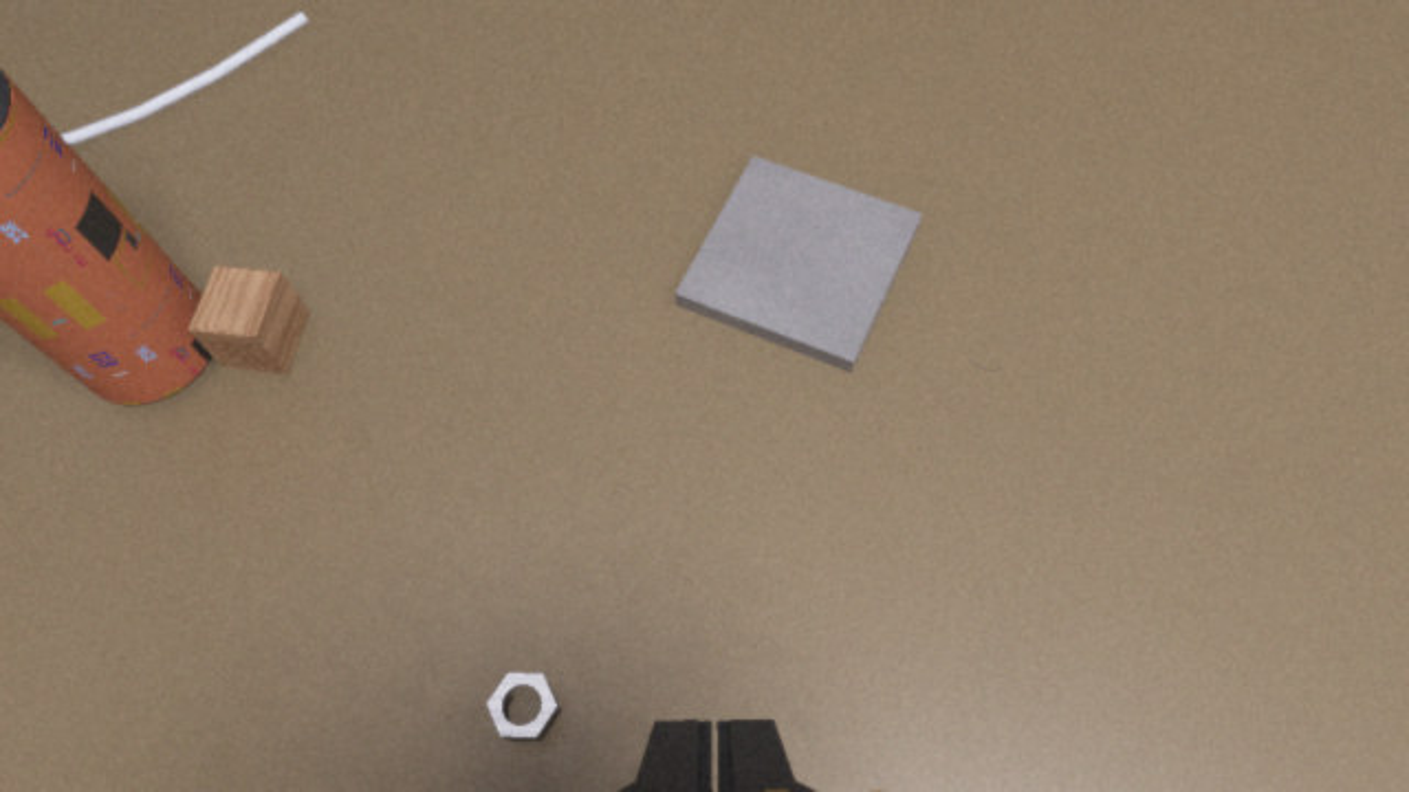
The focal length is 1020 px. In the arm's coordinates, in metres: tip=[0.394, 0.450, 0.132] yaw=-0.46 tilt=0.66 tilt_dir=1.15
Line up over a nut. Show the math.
Nut: pixel (505, 698)
Going straight down, the gripper lands: below the image
Offset right in the image ≈ -0.072 m
Offset up in the image ≈ 0.039 m
Image right, in the arm's axes = (cos(yaw), sin(yaw)) = (cos(-0.46), sin(-0.46)) = (0.896, -0.444)
Image up, in the arm's axes = (-sin(yaw), cos(yaw)) = (0.444, 0.896)
Move = offset right × image right + offset up × image up = -0.072 × (0.896, -0.444) + 0.039 × (0.444, 0.896) = (-0.047, 0.067) m
New position = tip + move = (0.394, 0.450) + (-0.047, 0.067) = (0.347, 0.517) m
Distance to move = √((-0.047)² + 0.067²) = 0.082 m
Lined up already (within 0.02 m)? 0.082 ≥ 0.02, so no
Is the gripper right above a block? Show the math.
Block: pixel (249, 320)
Going straight down, the gripper lands: below the image
Offset right in the image ≈ -0.169 m
Offset up in the image ≈ 0.167 m
Image right, in the arm's axes = (cos(yaw), sin(yaw)) = (cos(-0.46), sin(-0.46)) = (0.896, -0.444)
Image up, in the arm's axes = (-sin(yaw), cos(yaw)) = (0.444, 0.896)
Move = offset right × image right + offset up × image up = -0.169 × (0.896, -0.444) + 0.167 × (0.444, 0.896) = (-0.077, 0.225) m
New position = tip + move = (0.394, 0.450) + (-0.077, 0.225) = (0.317, 0.675) m
Distance to move = √((-0.077)² + 0.225²) = 0.238 m
Lined up (within 0.02 m)? 0.238 ≥ 0.02, so no
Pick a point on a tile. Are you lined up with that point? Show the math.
Tile: pixel (800, 262)
Going straight down, the gripper lands: below the image
Offset right in the image ≈ 0.030 m
Offset up in the image ≈ 0.201 m
Image right, in the arm's axes = (cos(yaw), sin(yaw)) = (cos(-0.46), sin(-0.46)) = (0.896, -0.444)
Image up, in the arm's axes = (-sin(yaw), cos(yaw)) = (0.444, 0.896)
Move = offset right × image right + offset up × image up = 0.030 × (0.896, -0.444) + 0.201 × (0.444, 0.896) = (0.116, 0.167) m
New position = tip + move = (0.394, 0.450) + (0.116, 0.167) = (0.510, 0.617) m
Distance to move = √(0.116² + 0.167²) = 0.203 m
Lined up (within 0.02 m)? 0.203 ≥ 0.02, so no
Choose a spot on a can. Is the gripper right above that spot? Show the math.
Can: pixel (86, 269)
Going straight down, the gripper lands: below the image
Offset right in the image ≈ -0.199 m
Offset up in the image ≈ 0.160 m
Image right, in the arm's axes = (cos(yaw), sin(yaw)) = (cos(-0.46), sin(-0.46)) = (0.896, -0.444)
Image up, in the arm's axes = (-sin(yaw), cos(yaw)) = (0.444, 0.896)
Move = offset right × image right + offset up × image up = -0.199 × (0.896, -0.444) + 0.160 × (0.444, 0.896) = (-0.107, 0.232) m
New position = tip + move = (0.394, 0.450) + (-0.107, 0.232) = (0.287, 0.682) m
Distance to move = √((-0.107)² + 0.232²) = 0.255 m
Lined up (within 0.02 m)? 0.255 ≥ 0.02, so no
